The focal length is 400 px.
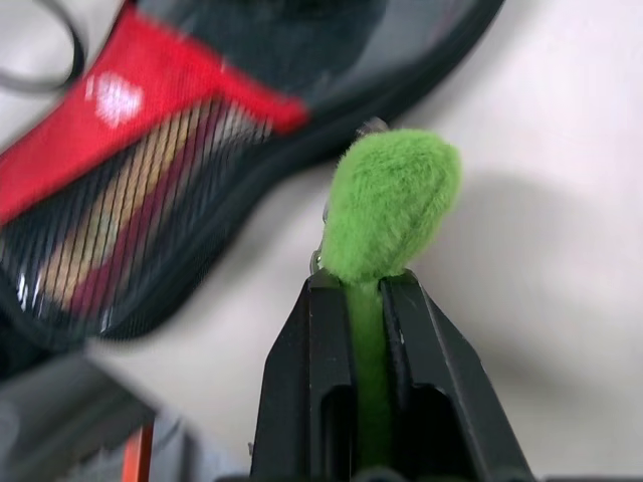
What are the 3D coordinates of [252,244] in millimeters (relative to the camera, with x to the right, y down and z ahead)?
(-25, 1, 158)

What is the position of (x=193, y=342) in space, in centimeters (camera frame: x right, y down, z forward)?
(-4.8, 4.0, 15.6)

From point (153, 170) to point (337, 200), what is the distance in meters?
0.095

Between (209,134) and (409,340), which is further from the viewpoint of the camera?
(209,134)

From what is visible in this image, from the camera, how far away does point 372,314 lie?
79 millimetres

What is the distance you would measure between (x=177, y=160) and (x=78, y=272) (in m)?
0.058

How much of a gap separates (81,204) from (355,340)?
13.6cm

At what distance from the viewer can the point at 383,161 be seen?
86 mm

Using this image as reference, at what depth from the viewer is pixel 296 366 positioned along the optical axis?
66mm

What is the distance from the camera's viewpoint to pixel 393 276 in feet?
0.276

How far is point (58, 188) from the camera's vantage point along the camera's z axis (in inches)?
6.41

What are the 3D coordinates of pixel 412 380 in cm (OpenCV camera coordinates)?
(1.5, 2.2, 6.1)

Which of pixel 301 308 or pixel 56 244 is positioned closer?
pixel 301 308

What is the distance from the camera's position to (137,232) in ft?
0.493

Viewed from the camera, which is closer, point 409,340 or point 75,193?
point 409,340

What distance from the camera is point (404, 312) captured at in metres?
0.073

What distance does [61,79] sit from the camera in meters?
0.217

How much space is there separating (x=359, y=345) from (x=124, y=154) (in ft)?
0.430

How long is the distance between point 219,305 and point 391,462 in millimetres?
104

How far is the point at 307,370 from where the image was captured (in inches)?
2.52

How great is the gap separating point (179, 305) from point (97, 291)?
0.099 ft
